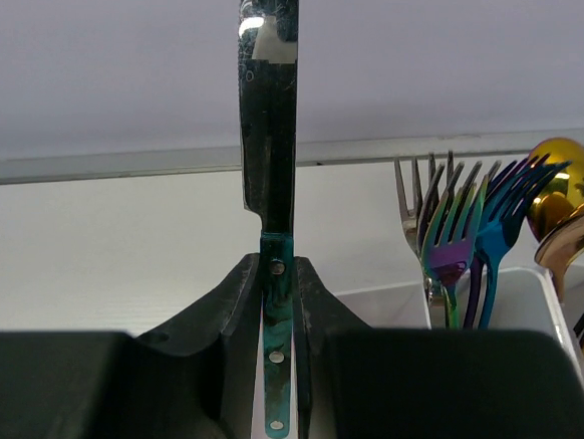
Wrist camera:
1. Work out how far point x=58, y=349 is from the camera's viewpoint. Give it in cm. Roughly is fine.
around 3 cm
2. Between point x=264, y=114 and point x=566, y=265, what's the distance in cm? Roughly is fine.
around 15 cm
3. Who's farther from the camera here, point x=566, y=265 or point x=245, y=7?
point x=566, y=265
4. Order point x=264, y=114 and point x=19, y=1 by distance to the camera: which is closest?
point x=264, y=114
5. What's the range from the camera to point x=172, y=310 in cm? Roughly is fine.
around 31 cm
